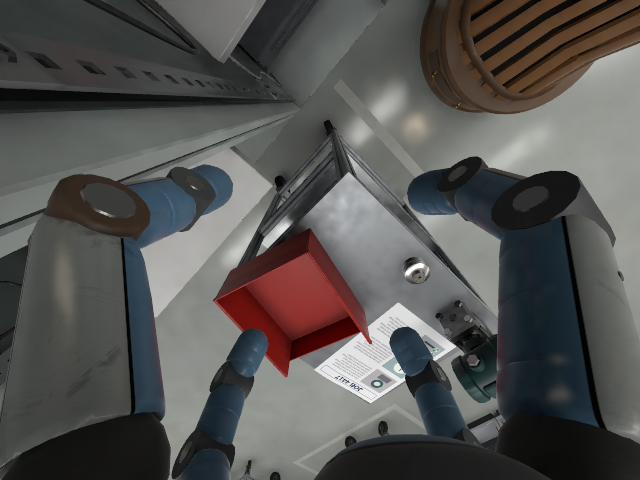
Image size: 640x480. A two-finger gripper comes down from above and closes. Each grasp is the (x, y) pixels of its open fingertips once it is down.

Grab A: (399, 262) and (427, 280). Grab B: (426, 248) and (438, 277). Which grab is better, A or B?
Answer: A

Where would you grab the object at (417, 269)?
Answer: [[399, 276], [431, 261]]

